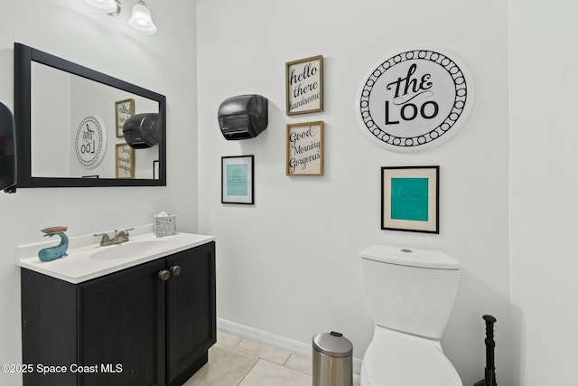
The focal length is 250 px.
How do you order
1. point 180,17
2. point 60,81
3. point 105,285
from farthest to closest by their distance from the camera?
point 180,17
point 60,81
point 105,285

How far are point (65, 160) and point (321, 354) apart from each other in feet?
5.64

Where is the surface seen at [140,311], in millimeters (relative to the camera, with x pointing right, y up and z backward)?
(-720, -573, -1231)

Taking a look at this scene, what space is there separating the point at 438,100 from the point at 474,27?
0.39 metres

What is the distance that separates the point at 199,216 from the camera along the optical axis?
7.22 feet

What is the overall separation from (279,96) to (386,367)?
5.48 feet

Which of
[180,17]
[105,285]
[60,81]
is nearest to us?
[105,285]

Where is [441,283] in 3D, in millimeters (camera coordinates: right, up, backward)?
(721, -428, -1204)

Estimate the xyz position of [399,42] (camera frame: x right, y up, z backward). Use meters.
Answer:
(0.64, 0.86, -1.46)

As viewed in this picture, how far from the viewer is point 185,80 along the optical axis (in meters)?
2.07

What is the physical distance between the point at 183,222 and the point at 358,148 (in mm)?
1466

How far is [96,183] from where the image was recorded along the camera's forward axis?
1.47 meters

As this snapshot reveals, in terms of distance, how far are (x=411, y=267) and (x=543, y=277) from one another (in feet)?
1.53

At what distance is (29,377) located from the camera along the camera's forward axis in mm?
1200

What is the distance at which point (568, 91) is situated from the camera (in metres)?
0.72

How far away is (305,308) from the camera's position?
1.77 m

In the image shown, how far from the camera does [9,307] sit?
1183mm

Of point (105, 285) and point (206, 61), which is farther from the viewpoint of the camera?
point (206, 61)

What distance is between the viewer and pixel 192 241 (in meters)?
1.56

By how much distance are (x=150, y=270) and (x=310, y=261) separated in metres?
0.97

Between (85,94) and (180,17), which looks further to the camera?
(180,17)

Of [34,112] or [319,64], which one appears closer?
[34,112]

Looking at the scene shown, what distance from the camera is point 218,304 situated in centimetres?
211
